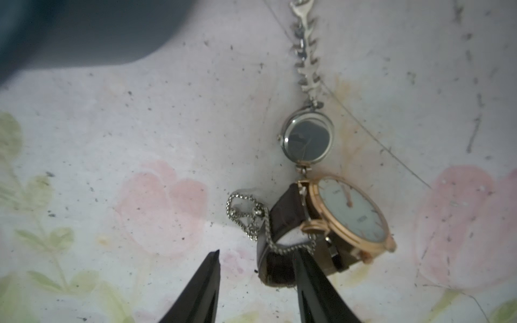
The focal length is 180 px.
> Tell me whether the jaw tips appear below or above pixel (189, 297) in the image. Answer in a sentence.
The jaw tips appear above pixel (189, 297) in the image.
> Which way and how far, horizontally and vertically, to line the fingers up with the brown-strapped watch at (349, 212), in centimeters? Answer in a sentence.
The planar move that aligns the end effector with the brown-strapped watch at (349, 212) is 4.1 centimetres right and 3.1 centimetres up.
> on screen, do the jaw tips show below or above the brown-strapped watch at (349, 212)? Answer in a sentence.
In the camera image, the jaw tips are below the brown-strapped watch at (349, 212).
